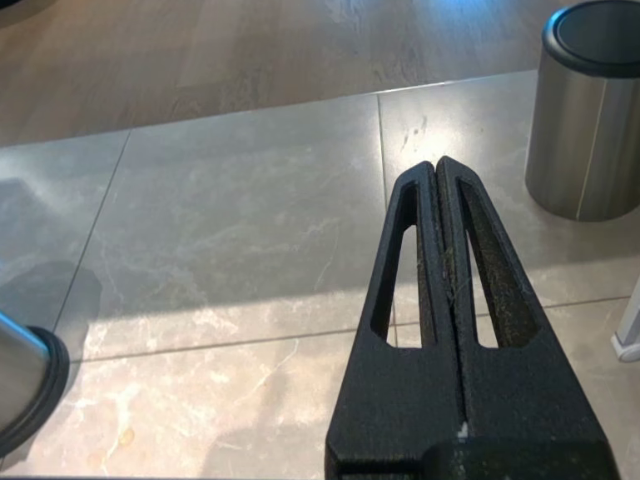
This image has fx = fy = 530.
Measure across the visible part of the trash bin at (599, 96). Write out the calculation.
Actual span ≈ 36.0 cm
Edges: (566, 216), (626, 0)
Span in the image = √((626 − 566)² + (216 − 0)²) = 224 px
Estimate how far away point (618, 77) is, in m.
0.717
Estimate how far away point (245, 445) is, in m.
0.751
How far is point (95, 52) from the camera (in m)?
1.493
